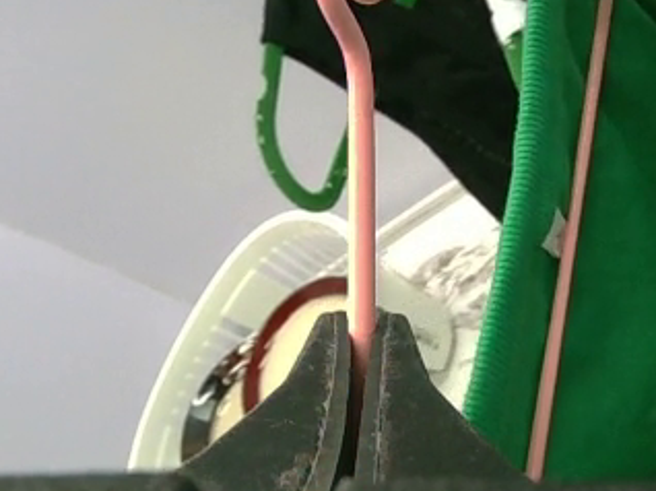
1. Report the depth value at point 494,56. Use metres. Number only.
0.540
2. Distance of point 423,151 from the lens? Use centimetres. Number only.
96.1
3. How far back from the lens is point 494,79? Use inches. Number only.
21.2
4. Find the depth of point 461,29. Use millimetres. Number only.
532
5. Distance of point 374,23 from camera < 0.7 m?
Yes
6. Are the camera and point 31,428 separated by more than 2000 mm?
No
